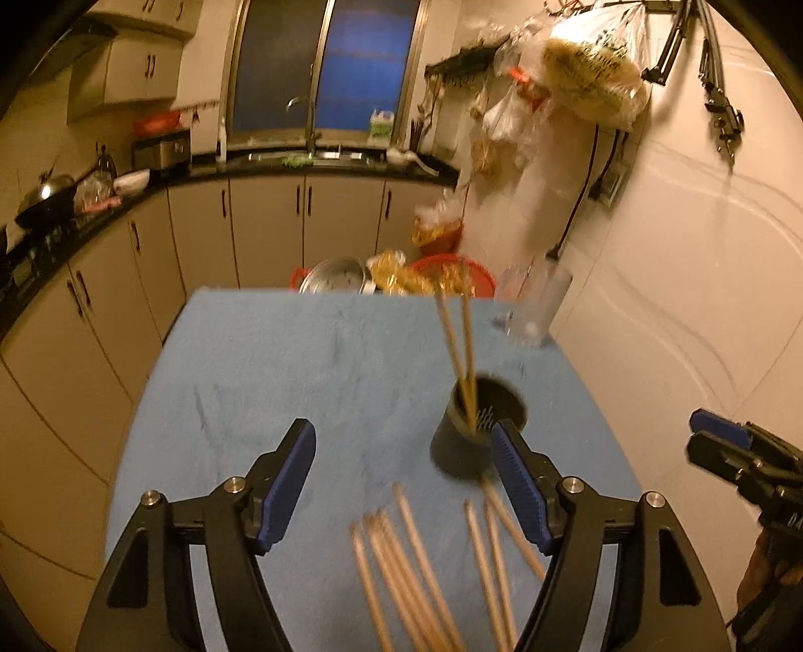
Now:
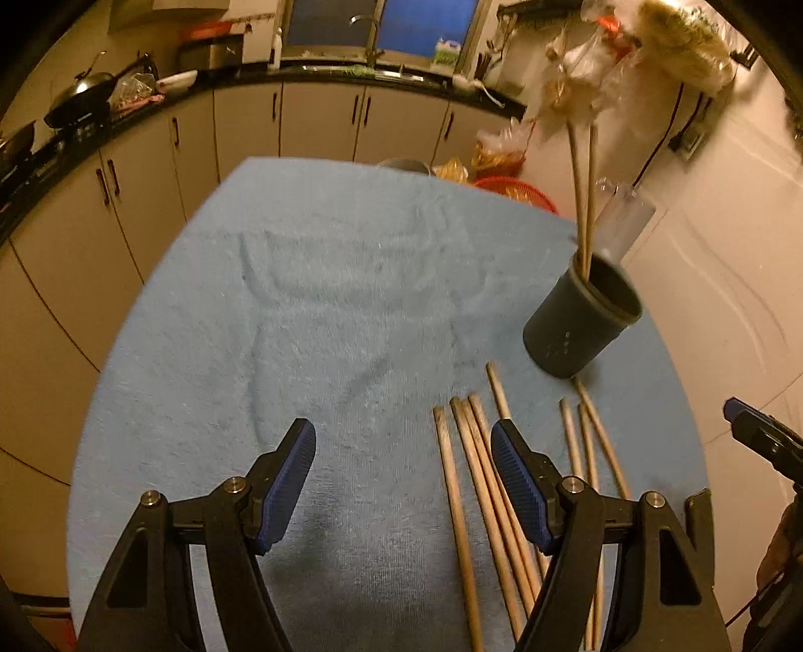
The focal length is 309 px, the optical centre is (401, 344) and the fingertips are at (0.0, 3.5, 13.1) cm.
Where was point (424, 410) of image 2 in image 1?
[342, 526]
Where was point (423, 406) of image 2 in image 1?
[341, 523]
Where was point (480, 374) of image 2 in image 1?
[388, 492]
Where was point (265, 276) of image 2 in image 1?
[217, 426]
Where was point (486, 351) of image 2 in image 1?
[394, 471]
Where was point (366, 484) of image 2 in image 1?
[304, 579]
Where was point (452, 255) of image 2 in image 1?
[368, 382]
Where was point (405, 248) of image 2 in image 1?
[326, 383]
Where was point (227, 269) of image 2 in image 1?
[188, 422]
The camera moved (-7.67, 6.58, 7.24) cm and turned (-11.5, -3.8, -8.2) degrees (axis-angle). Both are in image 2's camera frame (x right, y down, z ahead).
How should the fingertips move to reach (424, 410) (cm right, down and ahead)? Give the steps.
Same point in image 1: (342, 526)
Lens distortion: too large to triangulate
Depth by eye: about 22.0 cm
Right of the camera = (x - centre x) * depth / focal length = (424 - 401) * 22.0 / 309 = 1.6 cm
Down from the camera = (y - centre y) * depth / focal length = (410 - 344) * 22.0 / 309 = 4.7 cm
Offset = (right, down, depth) - fingertips = (1.6, 4.7, 22.0) - (0.0, 3.5, 13.1) = (1.6, 1.2, 8.9) cm
Between the fingers? no
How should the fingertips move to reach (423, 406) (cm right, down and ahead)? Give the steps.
Same point in image 1: (341, 523)
Lens distortion: too large to triangulate
Depth by eye: about 22.2 cm
Right of the camera = (x - centre x) * depth / focal length = (423 - 401) * 22.2 / 309 = 1.6 cm
Down from the camera = (y - centre y) * depth / focal length = (406 - 344) * 22.2 / 309 = 4.5 cm
Offset = (right, down, depth) - fingertips = (1.6, 4.5, 22.2) - (0.0, 3.5, 13.1) = (1.6, 1.0, 9.1) cm
Between the fingers? no
